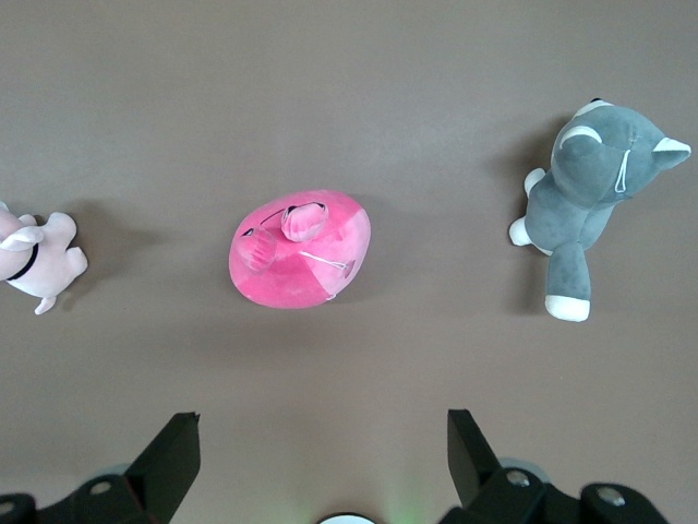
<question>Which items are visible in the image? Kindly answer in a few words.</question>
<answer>Three plush toys and black gripper parts</answer>
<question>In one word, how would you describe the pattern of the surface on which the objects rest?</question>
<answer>Plain</answer>
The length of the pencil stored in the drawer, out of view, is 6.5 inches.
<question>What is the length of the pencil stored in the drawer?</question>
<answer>The pencil stored in the drawer is 6.5 inches long.</answer>
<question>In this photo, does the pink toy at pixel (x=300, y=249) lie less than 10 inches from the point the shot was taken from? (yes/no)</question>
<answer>no</answer>
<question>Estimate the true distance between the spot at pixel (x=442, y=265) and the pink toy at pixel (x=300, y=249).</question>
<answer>9.7 inches</answer>
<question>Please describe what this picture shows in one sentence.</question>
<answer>Three plush toys, one pale pink, one bright pink and one grey-blue and white, lie on a plain greyish surface in front of a gripper's dark jaws.</answer>
